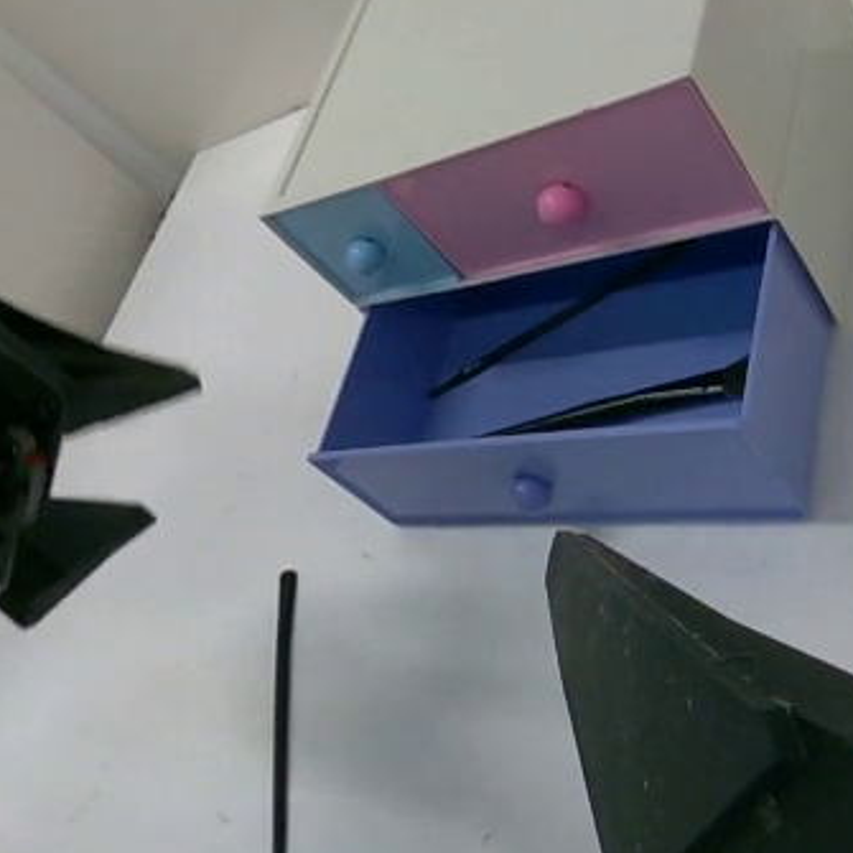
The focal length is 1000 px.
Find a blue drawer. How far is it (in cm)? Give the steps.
Position in the image: (732, 296)
Endpoints: (345, 380), (824, 370)
Apparent size = √((824 − 345)² + (380 − 370)²) = 479 px
Real size ≈ 23.0 cm
Depth = focal length × real size ÷ apparent size = 1000 × 23.0 ÷ 479 = 48.0 cm
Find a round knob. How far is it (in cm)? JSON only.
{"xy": [563, 204], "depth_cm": 41.5}
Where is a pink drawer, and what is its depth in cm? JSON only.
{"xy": [642, 169], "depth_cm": 39.2}
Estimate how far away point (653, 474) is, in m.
0.413
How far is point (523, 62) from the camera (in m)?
0.421
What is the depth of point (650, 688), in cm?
10.5
